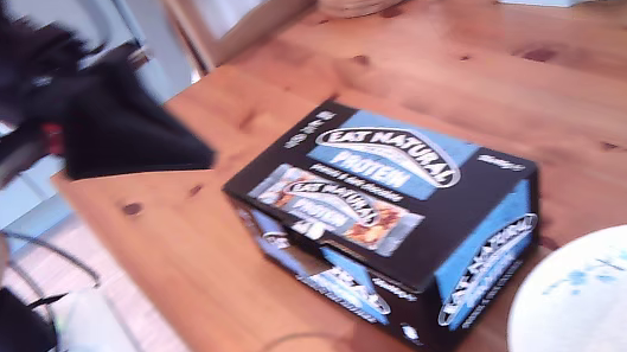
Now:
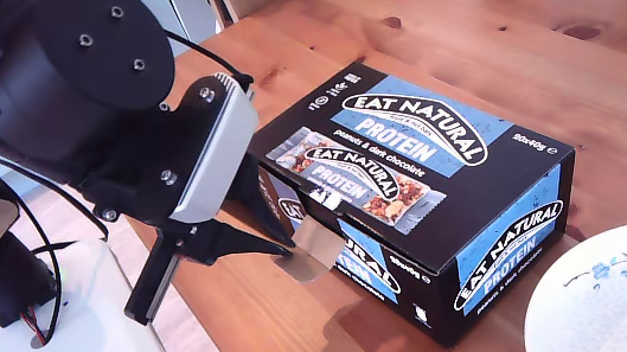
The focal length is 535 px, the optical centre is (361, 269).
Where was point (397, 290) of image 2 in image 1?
[385, 312]
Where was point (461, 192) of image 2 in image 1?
[437, 213]
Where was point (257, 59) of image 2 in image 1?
[235, 104]
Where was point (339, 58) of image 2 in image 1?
[313, 97]
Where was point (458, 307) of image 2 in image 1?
[443, 322]
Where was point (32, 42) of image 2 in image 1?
moved
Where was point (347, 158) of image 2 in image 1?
[326, 190]
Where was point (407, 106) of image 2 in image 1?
[379, 137]
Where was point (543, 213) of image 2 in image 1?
[516, 227]
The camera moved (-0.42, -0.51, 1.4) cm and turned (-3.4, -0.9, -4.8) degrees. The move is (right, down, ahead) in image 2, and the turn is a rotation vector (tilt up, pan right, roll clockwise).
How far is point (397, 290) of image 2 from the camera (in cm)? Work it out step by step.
Same point in image 1: (385, 312)
Lens distortion: small
With the camera's turn undone = (385, 312) rotated by (3.4, 0.9, 4.8) degrees = (391, 282)
Shift in y = 282 − 290 = -8 px, too small to triangulate
Depth by eye ≈ 38.4 cm
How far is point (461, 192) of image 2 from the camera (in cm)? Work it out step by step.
Same point in image 1: (437, 213)
Lens distortion: small
With the camera's turn undone = (437, 213) rotated by (3.4, 0.9, 4.8) degrees = (452, 188)
Shift in x = 452 − 461 = -9 px, too small to triangulate
Depth by eye ≈ 36.0 cm
